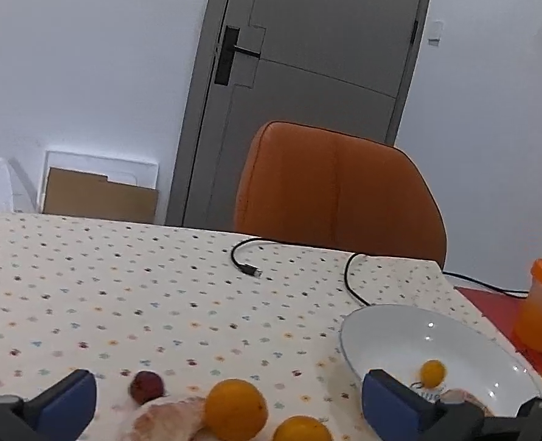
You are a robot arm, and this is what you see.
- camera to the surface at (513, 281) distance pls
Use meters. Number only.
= 1.17
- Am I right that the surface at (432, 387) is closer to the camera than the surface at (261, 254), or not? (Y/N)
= Y
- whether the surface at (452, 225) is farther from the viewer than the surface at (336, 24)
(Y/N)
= N
